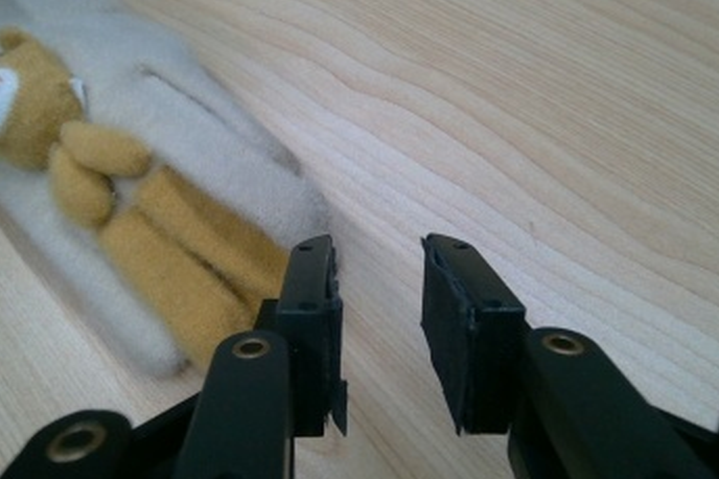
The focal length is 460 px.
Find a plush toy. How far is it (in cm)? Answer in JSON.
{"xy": [157, 195], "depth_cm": 13.9}
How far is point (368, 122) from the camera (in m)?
0.19
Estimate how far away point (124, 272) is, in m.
0.14
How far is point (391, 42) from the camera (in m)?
0.21
